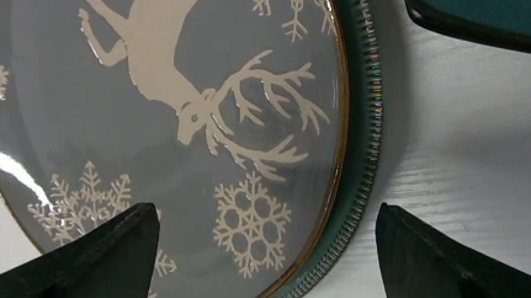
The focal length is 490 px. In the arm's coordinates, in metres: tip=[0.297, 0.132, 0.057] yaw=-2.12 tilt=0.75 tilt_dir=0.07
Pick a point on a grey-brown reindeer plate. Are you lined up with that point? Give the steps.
Grey-brown reindeer plate: at (163, 14)
Spot straight below the gripper: (304, 186)
Error right in the image ≈ -0.067 m
Error up in the image ≈ 0.059 m
Image right, in the arm's axes = (cos(yaw), sin(yaw)) = (cos(-2.12), sin(-2.12)) = (-0.522, -0.853)
Image up, in the arm's axes = (-sin(yaw), cos(yaw)) = (0.853, -0.522)
Move = error right × image right + error up × image up = -0.067 × (-0.522, -0.853) + 0.059 × (0.853, -0.522) = (0.085, 0.026) m
Goal = tip + move = (0.297, 0.132) + (0.085, 0.026) = (0.382, 0.158) m
Length of the move = √(0.085² + 0.026²) = 0.089 m
Lined up (within 0.02 m)? 0.089 ≥ 0.02, so no
